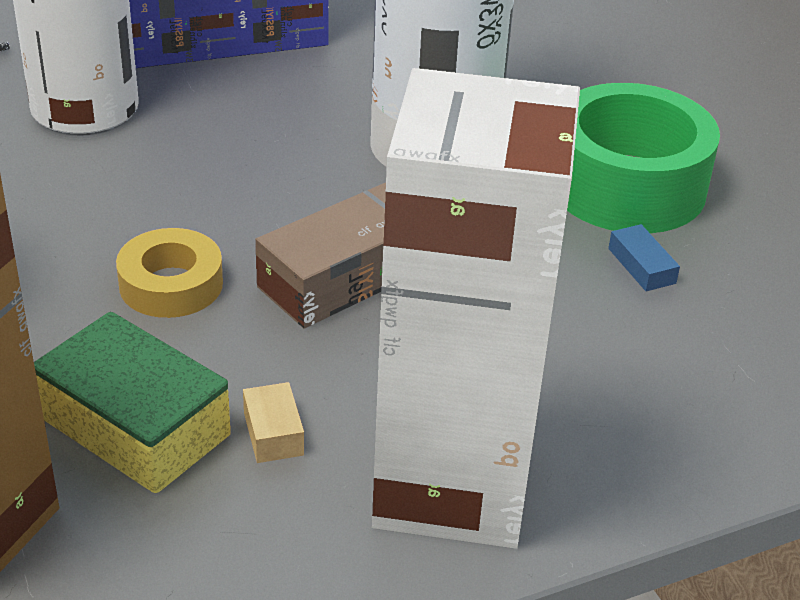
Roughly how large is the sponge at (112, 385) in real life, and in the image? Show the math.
Real size ~ 9.6 cm
Endpoints: (55, 347), (210, 449)
Size in the image = sqrt((210 - 55)**2 + (449 - 347)**2) = 186 px
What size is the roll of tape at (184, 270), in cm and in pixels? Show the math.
Real size ~ 5.9 cm
Endpoints: (118, 278), (221, 266)
Size in the image = sqrt((221 - 118)**2 + (278 - 266)**2) = 104 px
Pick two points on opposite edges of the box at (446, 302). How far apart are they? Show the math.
Real size ~ 7.2 cm
Endpoints: (381, 293), (550, 318)
Size in the image = sqrt((550 - 381)**2 + (318 - 293)**2) = 171 px
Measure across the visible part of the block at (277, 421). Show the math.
Real size ~ 2.7 cm
Endpoints: (247, 426), (299, 418)
Size in the image = sqrt((299 - 247)**2 + (426 - 418)**2) = 53 px
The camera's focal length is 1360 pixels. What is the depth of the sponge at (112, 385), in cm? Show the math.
Depth = focal length * real size / size in the image = 1360 * 9.6 / 186 = 70.2 cm
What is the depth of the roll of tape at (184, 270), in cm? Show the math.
Depth = focal length * real size / size in the image = 1360 * 5.9 / 104 = 77.2 cm
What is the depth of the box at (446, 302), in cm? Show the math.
Depth = focal length * real size / size in the image = 1360 * 7.2 / 171 = 57.3 cm
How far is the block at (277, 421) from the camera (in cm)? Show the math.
Depth = focal length * real size / size in the image = 1360 * 2.7 / 53 = 69.3 cm
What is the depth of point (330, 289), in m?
0.778
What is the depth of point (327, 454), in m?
0.707
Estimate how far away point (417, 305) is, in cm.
57.5
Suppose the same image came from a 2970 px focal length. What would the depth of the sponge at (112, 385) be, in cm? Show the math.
Depth = focal length * real size / size in the image = 2970 * 9.6 / 186 = 153.3 cm
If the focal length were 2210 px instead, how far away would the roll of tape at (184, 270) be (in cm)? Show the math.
Depth = focal length * real size / size in the image = 2210 * 5.9 / 104 = 125.4 cm
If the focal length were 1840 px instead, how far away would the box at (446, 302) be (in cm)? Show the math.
Depth = focal length * real size / size in the image = 1840 * 7.2 / 171 = 77.5 cm
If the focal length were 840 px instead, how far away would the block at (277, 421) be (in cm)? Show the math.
Depth = focal length * real size / size in the image = 840 * 2.7 / 53 = 42.8 cm
